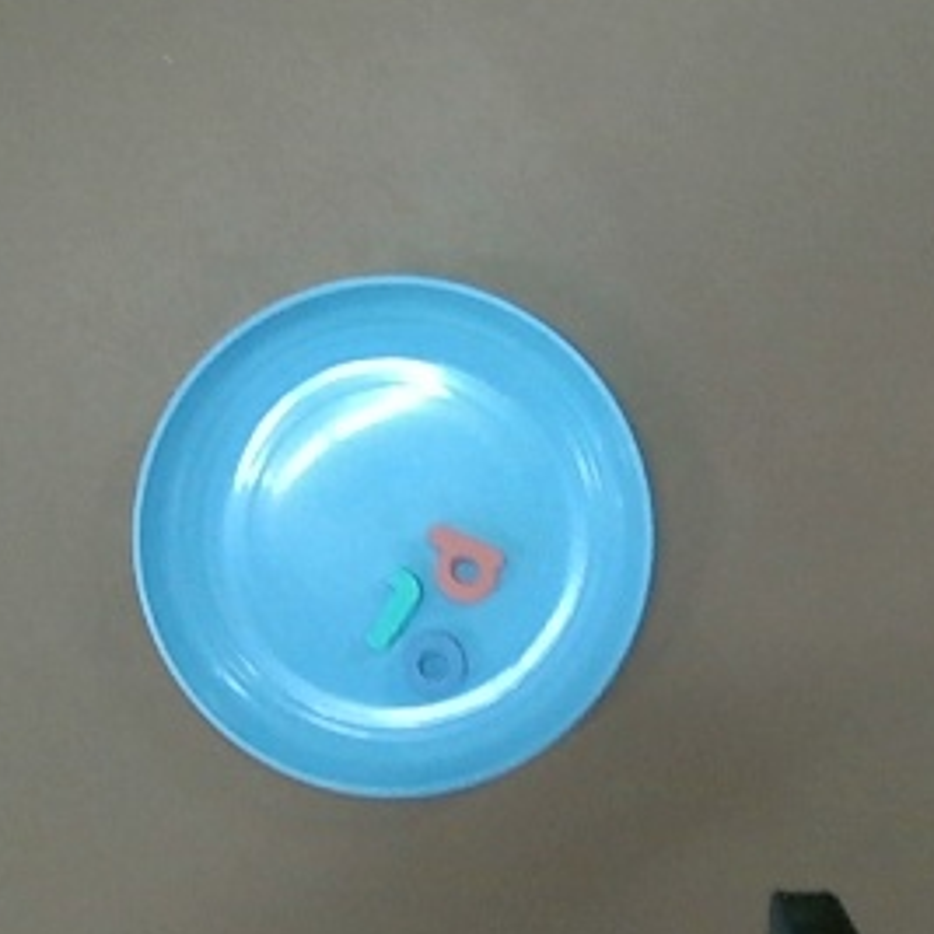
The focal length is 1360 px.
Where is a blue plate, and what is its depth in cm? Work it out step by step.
Position in the image: (390, 491)
Edges: (134, 536), (652, 536)
Span in pixels = 652 − 134 = 518 px
Real span ≈ 19.8 cm
Depth = focal length × real span ÷ span in pixels = 1360 × 19.8 ÷ 518 = 52.0 cm
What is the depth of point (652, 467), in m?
0.542
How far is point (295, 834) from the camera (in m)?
0.534
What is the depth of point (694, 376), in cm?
54.4
